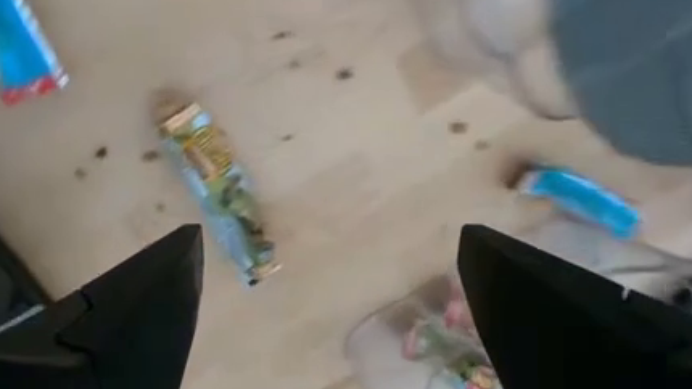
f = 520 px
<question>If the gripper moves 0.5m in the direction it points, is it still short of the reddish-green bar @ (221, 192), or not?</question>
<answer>no</answer>
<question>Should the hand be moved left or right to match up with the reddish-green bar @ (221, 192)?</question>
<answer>Confirmed: left.</answer>
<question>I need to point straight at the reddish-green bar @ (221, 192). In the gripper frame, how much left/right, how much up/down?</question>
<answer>Move the gripper 0.051m left and 0.087m down.</answer>
